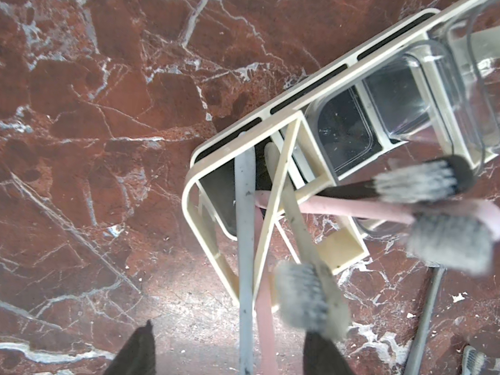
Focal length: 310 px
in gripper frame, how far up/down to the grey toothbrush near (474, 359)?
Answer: down by 0.203 m
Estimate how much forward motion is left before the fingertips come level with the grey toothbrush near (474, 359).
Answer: 0.126 m
